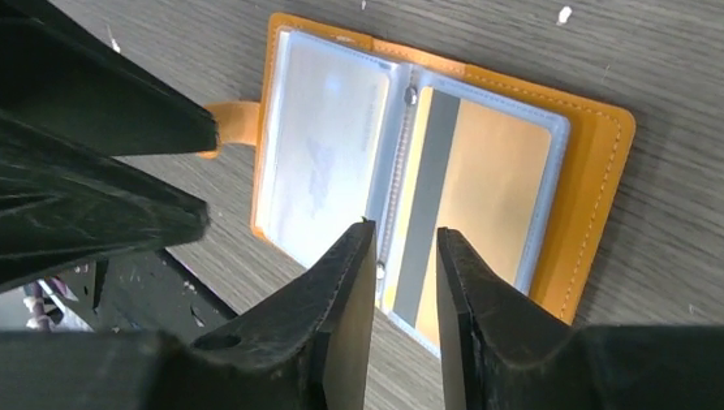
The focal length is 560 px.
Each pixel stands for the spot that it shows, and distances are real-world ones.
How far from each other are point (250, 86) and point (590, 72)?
6.29 inches

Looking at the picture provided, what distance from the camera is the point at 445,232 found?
0.137m

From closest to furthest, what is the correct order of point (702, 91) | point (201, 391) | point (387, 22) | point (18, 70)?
point (201, 391) → point (702, 91) → point (18, 70) → point (387, 22)

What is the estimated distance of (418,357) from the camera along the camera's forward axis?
22.7cm

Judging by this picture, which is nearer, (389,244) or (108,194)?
(108,194)

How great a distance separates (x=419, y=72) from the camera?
18.8 centimetres

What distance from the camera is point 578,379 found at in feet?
0.121

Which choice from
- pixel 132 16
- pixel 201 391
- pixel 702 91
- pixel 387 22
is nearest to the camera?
pixel 201 391

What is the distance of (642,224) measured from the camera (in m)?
0.158

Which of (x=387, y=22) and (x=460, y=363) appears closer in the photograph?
(x=460, y=363)

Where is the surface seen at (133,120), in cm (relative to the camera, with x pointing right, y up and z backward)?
(-7.0, 2.6, -17.8)

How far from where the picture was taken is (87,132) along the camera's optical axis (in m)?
0.179

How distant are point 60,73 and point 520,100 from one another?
0.133 meters

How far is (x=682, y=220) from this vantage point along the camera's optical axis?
150mm

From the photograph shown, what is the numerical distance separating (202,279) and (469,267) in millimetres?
243

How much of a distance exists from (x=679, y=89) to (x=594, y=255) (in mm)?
56

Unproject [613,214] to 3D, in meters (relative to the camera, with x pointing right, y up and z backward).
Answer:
(0.076, -0.003, -0.163)

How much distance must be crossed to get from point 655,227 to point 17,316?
556 millimetres

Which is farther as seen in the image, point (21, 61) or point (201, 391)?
point (21, 61)

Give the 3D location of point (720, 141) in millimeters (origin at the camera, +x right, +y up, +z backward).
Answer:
(95, 17, -140)

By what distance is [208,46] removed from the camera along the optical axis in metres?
0.280

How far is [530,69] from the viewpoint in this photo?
0.564ft

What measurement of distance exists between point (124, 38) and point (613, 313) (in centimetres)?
30.0
